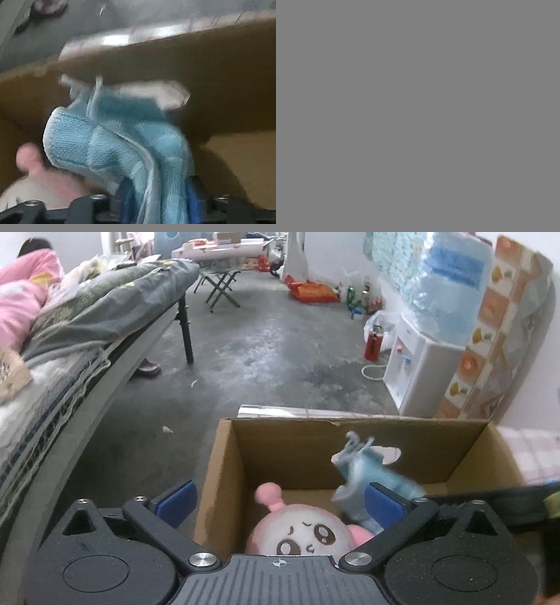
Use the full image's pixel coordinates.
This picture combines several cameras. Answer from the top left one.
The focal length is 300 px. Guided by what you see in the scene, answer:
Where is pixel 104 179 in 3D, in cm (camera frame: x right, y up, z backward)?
(-1.6, -3.1, -13.5)

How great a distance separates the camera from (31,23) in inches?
49.71

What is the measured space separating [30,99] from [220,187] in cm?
15.0

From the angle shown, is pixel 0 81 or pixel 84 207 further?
pixel 0 81

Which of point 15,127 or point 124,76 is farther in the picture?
point 15,127

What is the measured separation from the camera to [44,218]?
0.083 metres

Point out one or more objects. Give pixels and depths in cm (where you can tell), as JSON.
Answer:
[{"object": "plush", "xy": [23, 195]}, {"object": "light blue woven cloth", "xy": [123, 143], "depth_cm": 12.9}]

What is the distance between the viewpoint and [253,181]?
190 millimetres

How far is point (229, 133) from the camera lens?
0.702ft

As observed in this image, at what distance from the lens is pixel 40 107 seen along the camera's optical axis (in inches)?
8.57

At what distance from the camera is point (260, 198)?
182 mm

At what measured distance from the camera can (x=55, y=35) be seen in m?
1.138

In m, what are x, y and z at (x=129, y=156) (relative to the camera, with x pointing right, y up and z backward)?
(-0.004, -0.019, -0.126)

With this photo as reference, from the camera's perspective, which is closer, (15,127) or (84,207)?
(84,207)

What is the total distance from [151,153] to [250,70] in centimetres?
7.5

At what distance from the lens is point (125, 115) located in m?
0.142

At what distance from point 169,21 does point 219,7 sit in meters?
0.163
